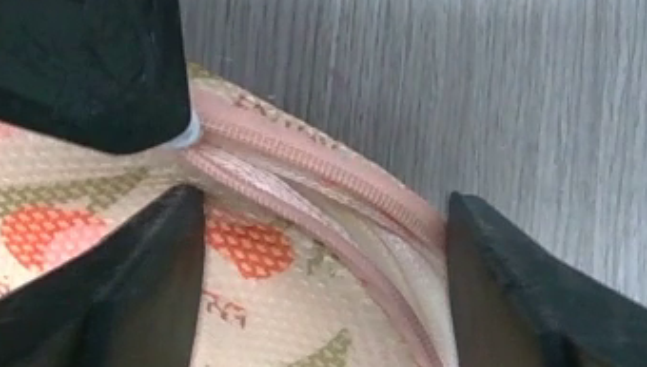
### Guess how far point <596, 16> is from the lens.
25.2 centimetres or so.

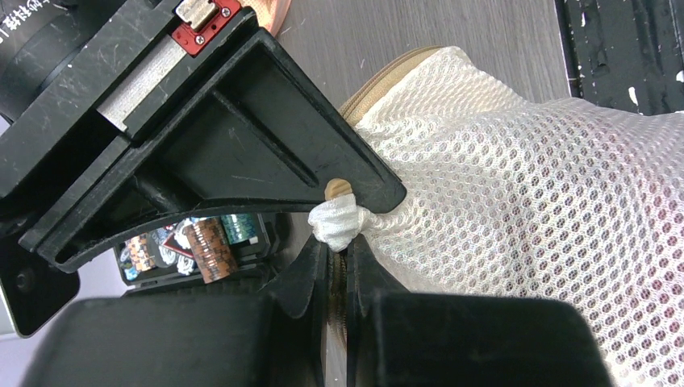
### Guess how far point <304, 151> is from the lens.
12.4 centimetres or so.

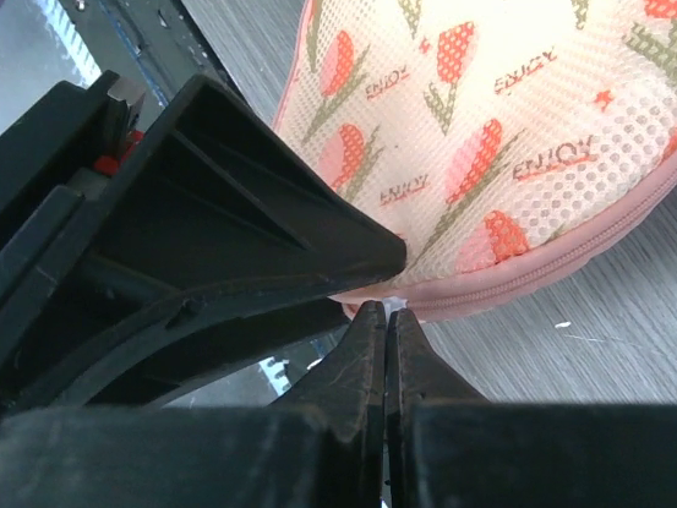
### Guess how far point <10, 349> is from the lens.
9.1 centimetres or so.

